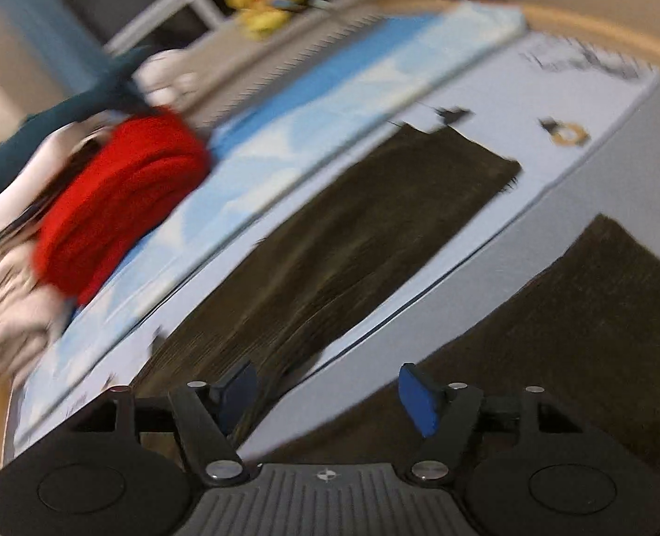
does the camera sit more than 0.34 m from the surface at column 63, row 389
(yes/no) Yes.
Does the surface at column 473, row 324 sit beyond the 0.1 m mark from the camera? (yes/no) Yes.
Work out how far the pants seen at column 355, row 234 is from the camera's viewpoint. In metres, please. Approx. 0.402 m.
